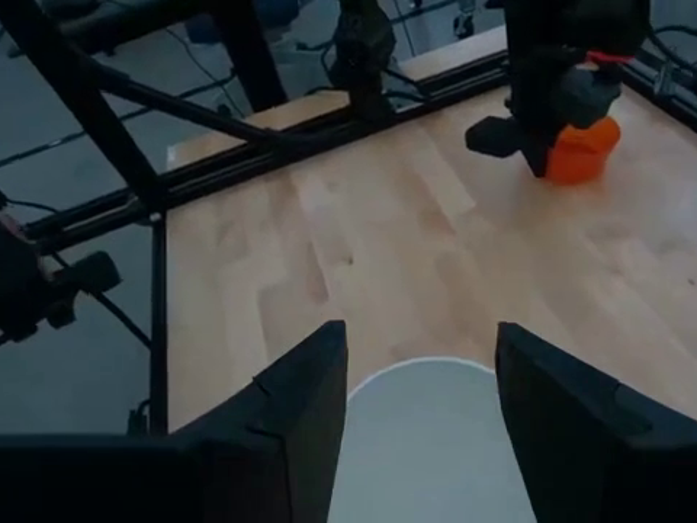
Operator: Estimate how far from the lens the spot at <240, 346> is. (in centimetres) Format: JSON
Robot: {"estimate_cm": 54.9}
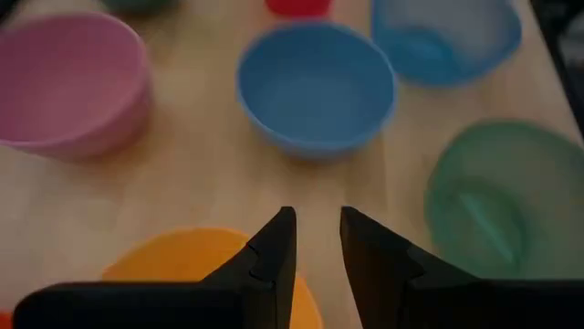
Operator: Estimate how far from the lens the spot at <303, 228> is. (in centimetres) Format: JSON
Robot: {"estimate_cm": 28.1}
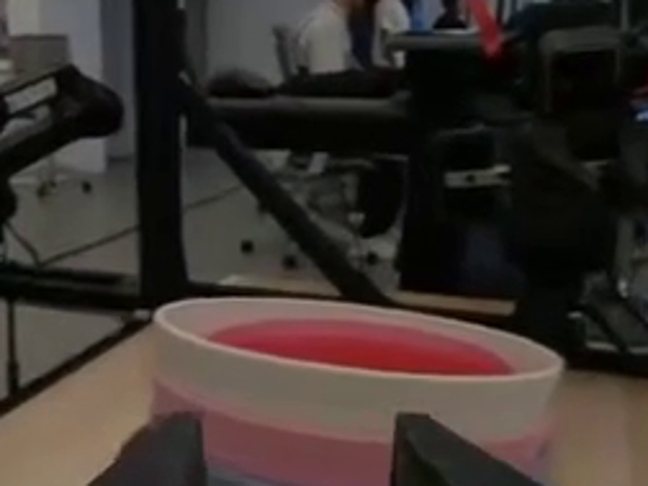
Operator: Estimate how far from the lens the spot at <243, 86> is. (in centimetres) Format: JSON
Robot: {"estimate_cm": 114.1}
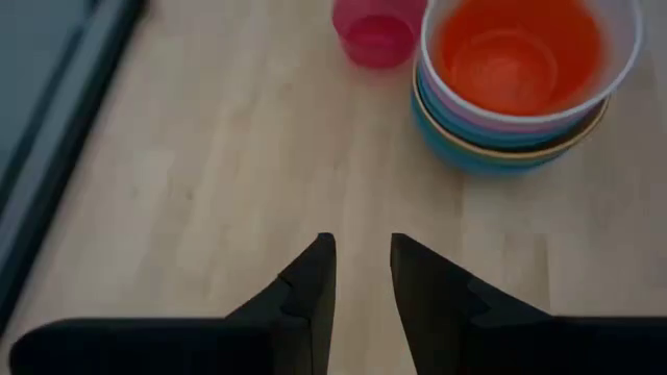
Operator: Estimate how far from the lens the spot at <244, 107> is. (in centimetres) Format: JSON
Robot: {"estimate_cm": 43.0}
